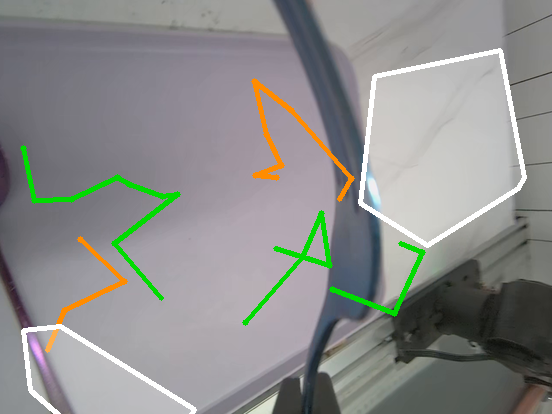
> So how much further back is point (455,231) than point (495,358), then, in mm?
135mm.
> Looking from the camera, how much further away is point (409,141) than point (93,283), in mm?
174mm.
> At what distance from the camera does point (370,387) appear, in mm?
341mm.
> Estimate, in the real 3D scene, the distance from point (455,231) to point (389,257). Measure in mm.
160mm.
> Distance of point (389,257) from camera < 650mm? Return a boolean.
True
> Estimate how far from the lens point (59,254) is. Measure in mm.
187mm.
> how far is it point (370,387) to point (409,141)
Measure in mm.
293mm.
